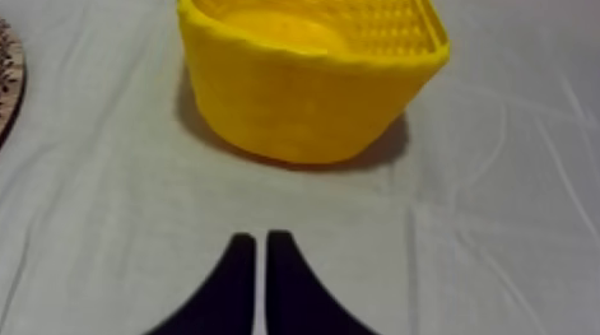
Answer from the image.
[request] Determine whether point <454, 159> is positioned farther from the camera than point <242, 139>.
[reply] Yes.
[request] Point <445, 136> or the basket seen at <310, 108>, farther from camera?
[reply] point <445, 136>
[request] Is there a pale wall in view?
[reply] No.
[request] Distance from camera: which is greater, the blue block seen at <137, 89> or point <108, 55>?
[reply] Not in frame.
